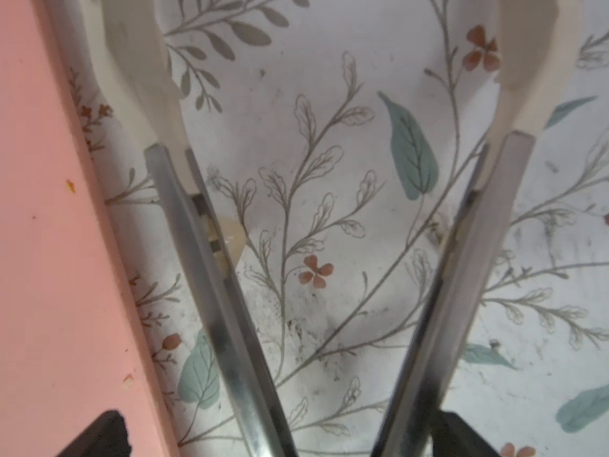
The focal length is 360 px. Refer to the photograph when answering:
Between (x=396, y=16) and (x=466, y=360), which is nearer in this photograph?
(x=396, y=16)

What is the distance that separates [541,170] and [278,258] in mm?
93

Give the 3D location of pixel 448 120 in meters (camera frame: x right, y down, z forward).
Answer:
(0.047, -0.033, 0.123)

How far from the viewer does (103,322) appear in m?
0.14

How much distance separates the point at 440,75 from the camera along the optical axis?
121 millimetres

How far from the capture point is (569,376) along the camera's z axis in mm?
139

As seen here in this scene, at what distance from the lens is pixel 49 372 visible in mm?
139

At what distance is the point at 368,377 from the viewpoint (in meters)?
0.14

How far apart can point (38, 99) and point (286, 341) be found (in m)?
0.12

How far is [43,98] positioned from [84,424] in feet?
0.40

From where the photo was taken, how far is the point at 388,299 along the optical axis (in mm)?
135

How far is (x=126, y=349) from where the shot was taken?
0.14m

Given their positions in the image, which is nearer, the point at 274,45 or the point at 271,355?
the point at 274,45

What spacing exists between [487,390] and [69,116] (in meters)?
0.17

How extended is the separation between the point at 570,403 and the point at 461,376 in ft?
0.13

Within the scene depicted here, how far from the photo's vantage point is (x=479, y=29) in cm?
11.8

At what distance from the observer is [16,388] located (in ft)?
0.46

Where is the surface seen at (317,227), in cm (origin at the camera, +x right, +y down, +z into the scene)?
(0.4, 0.0, 13.1)

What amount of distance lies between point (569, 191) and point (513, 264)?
0.093ft

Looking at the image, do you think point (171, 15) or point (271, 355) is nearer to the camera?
point (171, 15)

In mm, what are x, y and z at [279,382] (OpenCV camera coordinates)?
(-10, 57, 142)
